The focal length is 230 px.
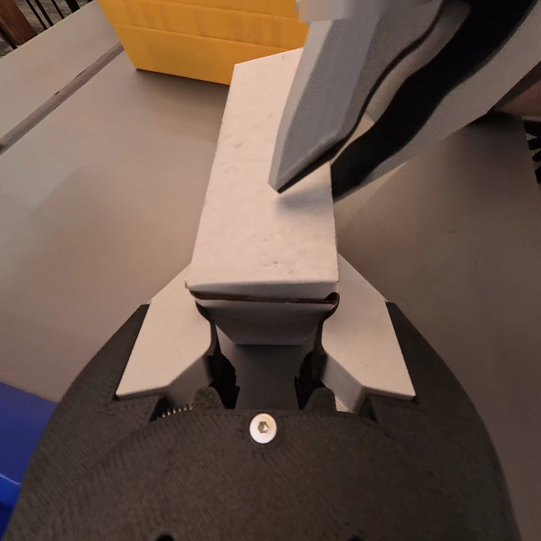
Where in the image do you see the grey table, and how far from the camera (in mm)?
(102,204), 230 mm

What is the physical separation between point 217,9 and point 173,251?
10.55 inches

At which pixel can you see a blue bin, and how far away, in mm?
(17, 439), 89 mm

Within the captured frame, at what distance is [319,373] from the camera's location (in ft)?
0.24

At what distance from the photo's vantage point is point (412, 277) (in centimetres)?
19.2

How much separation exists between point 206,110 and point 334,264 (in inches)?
12.71

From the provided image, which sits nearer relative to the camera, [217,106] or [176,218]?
[176,218]

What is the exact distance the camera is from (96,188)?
0.787 ft

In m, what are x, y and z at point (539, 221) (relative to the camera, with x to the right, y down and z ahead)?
(0.254, -0.046, 0.214)

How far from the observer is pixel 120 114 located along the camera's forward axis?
29.5cm

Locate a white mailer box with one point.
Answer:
(263,181)

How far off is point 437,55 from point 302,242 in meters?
0.07

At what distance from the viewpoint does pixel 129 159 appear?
258 millimetres

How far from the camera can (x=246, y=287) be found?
73 mm

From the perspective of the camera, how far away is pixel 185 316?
0.08 metres

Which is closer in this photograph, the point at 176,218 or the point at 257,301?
the point at 257,301

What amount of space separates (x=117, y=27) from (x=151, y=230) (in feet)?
0.99

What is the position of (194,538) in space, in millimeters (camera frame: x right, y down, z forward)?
(-12, 44, 37)

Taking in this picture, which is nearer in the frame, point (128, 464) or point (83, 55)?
point (128, 464)

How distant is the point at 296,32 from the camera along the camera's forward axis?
0.785 ft

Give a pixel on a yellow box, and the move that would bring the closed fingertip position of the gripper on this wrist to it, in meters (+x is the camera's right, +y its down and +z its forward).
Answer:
(204,38), offset (-0.078, -0.264, 0.120)
